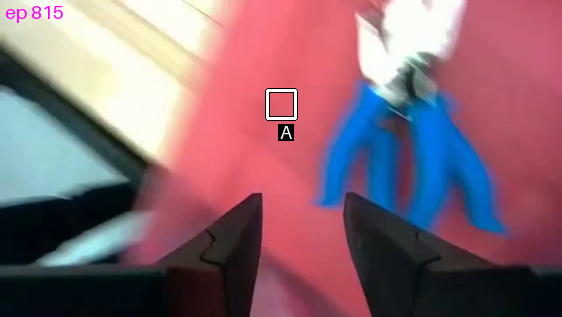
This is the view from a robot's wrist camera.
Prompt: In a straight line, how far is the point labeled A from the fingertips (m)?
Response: 0.096 metres

